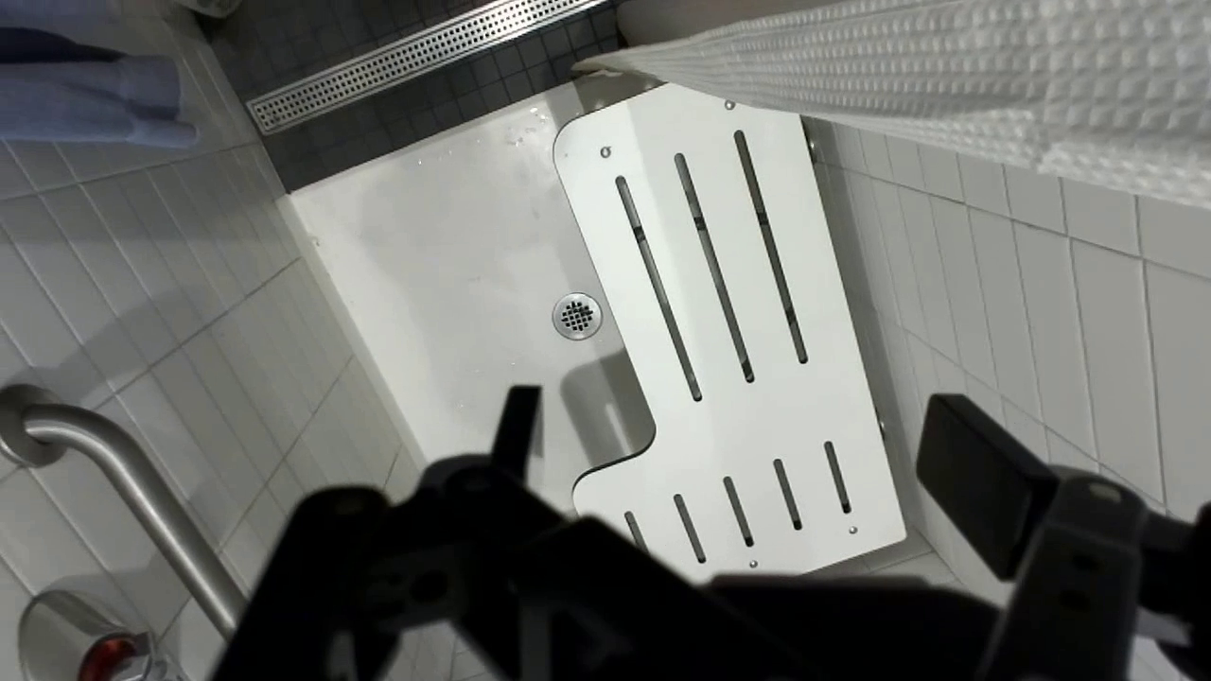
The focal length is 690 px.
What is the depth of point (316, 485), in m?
1.151
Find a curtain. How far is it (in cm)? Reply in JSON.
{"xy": [946, 76], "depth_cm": 29.4}
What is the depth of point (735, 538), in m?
1.204
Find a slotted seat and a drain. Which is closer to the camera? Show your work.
Slotted seat: pixel (771, 397), depth ≈ 108.9 cm
Drain: pixel (577, 317), depth ≈ 156.6 cm
Depths: 108.9 < 156.6
Closer: slotted seat
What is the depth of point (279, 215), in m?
1.379
